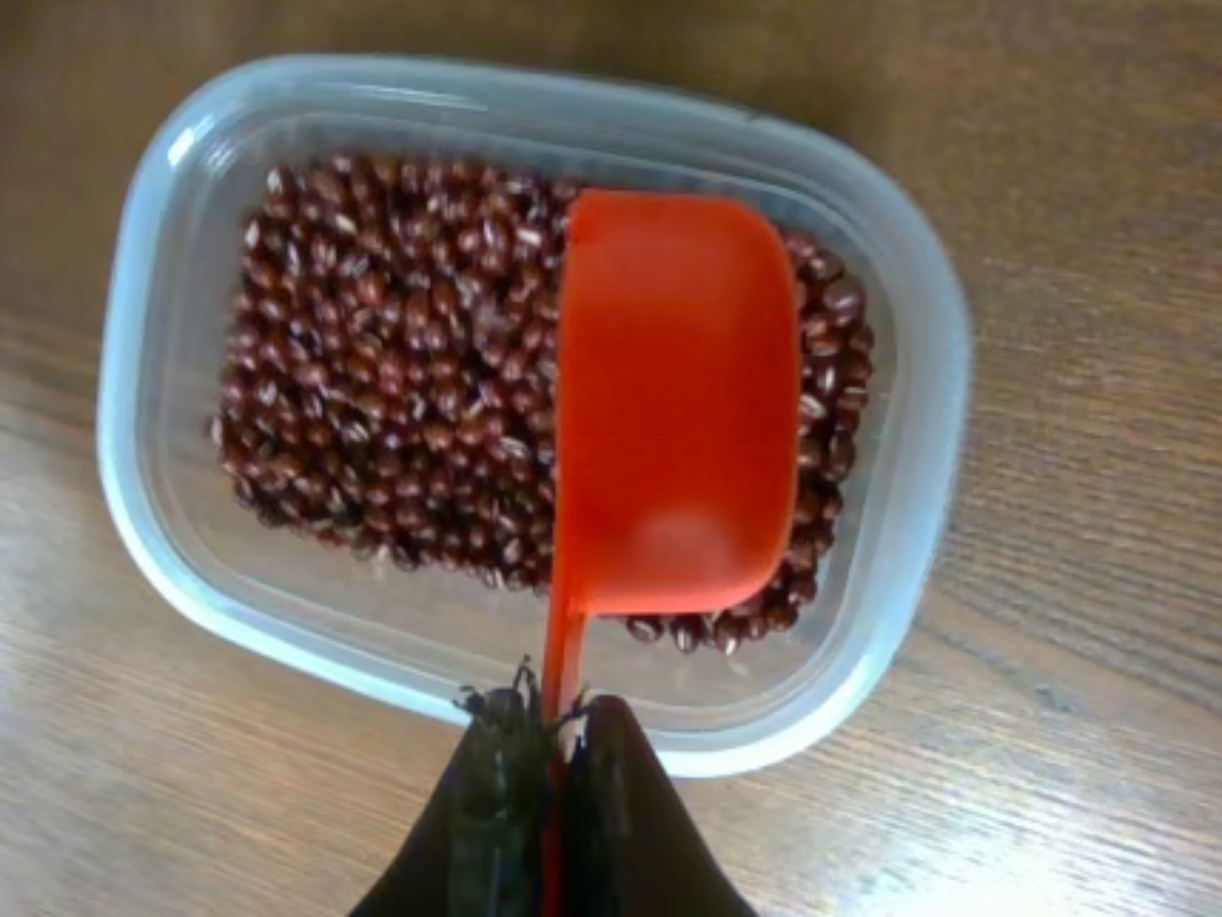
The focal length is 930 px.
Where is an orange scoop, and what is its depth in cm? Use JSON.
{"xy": [676, 402], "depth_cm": 9.7}
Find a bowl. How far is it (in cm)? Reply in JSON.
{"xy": [354, 106], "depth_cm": 17.2}
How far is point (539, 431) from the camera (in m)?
0.201
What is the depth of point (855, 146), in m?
0.218
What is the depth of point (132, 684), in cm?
28.2
